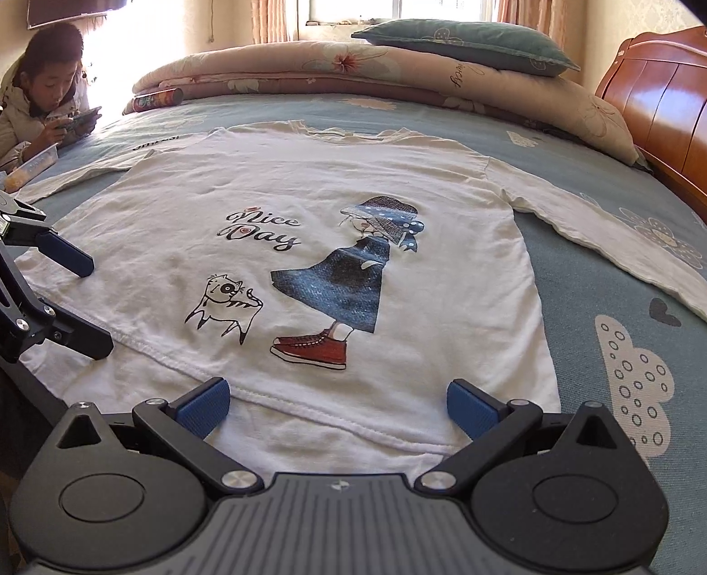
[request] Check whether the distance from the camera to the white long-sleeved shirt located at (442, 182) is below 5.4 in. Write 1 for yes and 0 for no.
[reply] 0
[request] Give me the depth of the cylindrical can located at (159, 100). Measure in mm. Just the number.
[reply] 919
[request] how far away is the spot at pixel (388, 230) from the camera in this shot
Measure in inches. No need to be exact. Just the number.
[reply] 10
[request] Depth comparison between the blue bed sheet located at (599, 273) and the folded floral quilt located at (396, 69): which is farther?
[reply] folded floral quilt
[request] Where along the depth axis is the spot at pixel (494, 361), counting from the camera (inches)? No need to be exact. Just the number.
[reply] 6
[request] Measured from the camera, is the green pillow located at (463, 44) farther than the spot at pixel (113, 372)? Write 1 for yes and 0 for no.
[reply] 1
